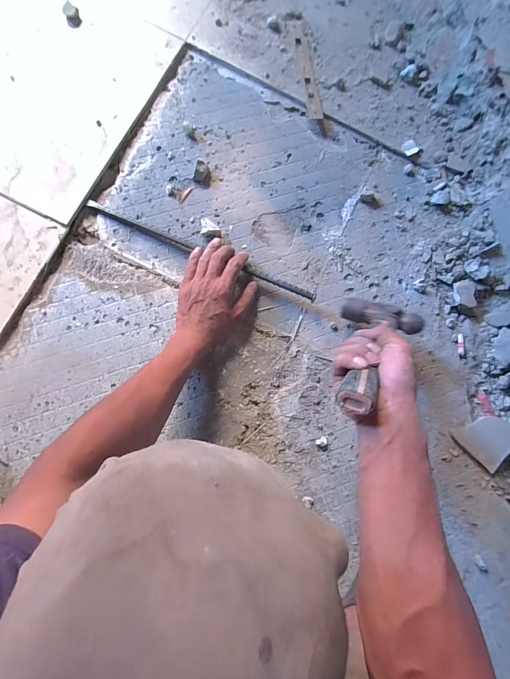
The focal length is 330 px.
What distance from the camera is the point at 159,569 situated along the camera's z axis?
0.100 meters

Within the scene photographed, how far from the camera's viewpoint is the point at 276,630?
9.4cm

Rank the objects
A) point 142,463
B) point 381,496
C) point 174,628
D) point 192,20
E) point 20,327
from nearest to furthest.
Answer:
point 174,628 < point 142,463 < point 381,496 < point 20,327 < point 192,20

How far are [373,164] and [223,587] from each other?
66.6cm

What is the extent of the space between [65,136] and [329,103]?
17.75 inches

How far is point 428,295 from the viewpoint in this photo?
57.4cm

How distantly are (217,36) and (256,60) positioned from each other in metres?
0.079

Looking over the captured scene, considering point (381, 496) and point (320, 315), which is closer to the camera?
point (381, 496)

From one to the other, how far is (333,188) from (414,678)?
616 millimetres

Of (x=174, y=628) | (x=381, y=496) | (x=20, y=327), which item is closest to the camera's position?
(x=174, y=628)

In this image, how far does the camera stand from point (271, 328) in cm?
53.9

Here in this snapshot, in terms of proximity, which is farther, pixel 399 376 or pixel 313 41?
pixel 313 41

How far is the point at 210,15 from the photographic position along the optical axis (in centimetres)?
58.7

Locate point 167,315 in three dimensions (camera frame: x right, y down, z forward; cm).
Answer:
(-13.8, -3.7, 52.4)

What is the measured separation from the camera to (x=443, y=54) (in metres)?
0.594

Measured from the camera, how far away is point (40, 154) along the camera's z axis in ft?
1.735

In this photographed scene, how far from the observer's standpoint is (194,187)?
556mm

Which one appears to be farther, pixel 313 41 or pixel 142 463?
pixel 313 41

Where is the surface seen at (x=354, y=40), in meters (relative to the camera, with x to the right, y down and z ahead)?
(0.184, -0.554, 0.616)

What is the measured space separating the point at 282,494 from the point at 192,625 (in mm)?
63

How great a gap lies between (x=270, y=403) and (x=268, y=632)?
432 mm

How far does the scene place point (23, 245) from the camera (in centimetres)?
50.7

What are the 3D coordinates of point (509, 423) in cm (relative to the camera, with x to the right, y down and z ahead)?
(42.1, 13.9, 55.0)
